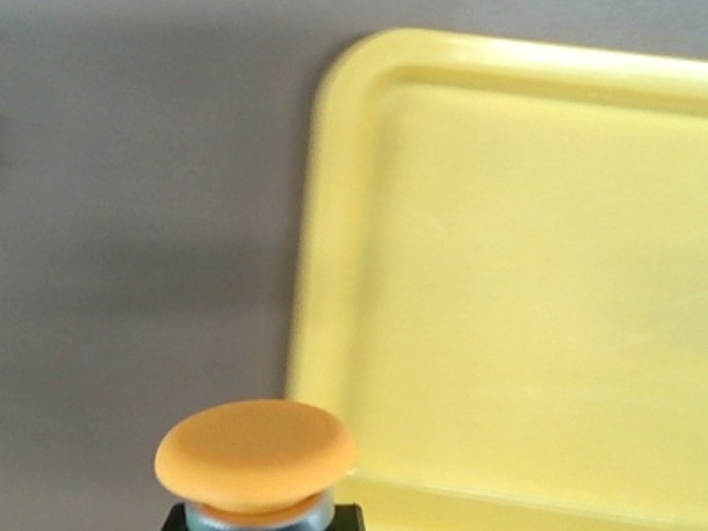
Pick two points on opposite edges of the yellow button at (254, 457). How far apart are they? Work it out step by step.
Physical size ≈ 3.9 cm
Endpoints: (157, 457), (355, 457)
Apparent size = 355 - 157 = 198 px
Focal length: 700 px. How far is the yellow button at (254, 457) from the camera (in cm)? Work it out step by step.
Distance from the camera = focal length * physical size / apparent size = 700 * 3.9 / 198 = 13.8 cm
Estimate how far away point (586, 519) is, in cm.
38.1
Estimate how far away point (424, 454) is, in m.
0.383
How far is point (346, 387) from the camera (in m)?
0.371
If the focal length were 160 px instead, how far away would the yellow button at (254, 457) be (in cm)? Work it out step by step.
Distance from the camera = focal length * physical size / apparent size = 160 * 3.9 / 198 = 3.2 cm
